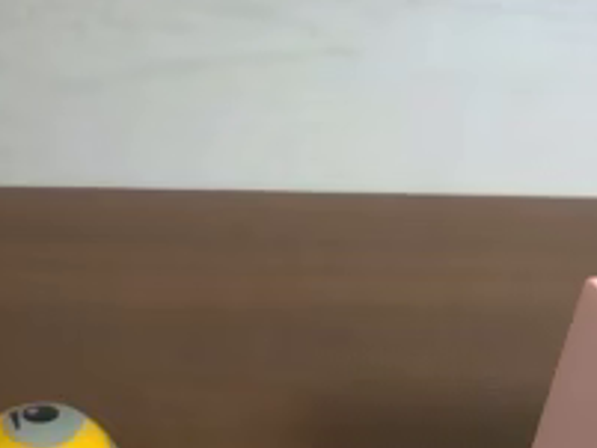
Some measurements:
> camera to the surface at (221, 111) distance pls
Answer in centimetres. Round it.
61 centimetres.
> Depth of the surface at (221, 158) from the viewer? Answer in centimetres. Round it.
63 centimetres.
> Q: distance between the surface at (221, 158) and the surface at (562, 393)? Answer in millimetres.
332 millimetres.
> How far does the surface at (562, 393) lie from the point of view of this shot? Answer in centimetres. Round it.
34 centimetres.
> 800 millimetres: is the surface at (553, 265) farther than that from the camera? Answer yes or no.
No.
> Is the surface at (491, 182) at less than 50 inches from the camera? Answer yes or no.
Yes.
